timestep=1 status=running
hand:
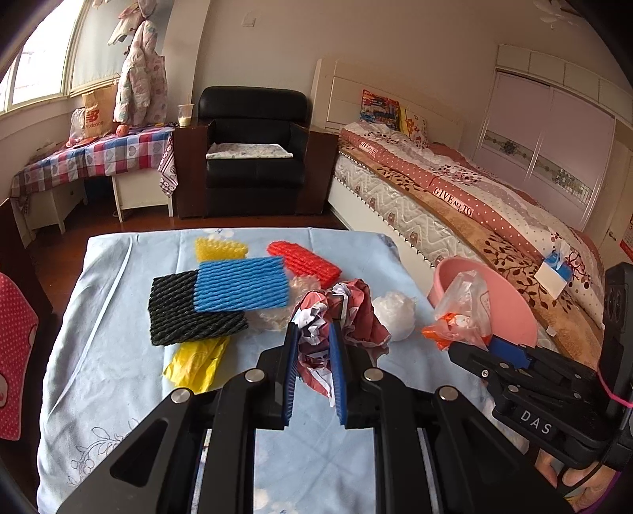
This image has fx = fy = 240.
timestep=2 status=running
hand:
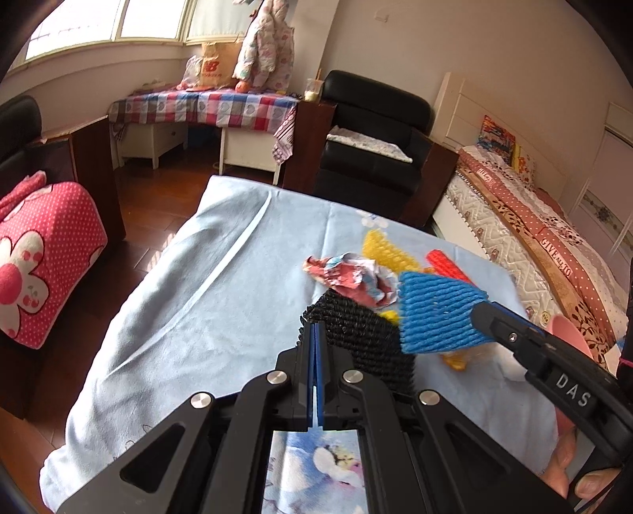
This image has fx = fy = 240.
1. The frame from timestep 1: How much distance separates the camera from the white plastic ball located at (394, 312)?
Roughly 25.3 cm from the viewpoint.
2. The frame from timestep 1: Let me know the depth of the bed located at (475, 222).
Maybe 67.4 cm.
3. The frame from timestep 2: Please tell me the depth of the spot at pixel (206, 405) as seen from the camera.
Roughly 6.2 cm.
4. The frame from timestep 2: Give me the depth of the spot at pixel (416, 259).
I'd estimate 32.3 cm.
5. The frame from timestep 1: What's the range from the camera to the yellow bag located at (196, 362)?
Estimated at 19.3 cm.
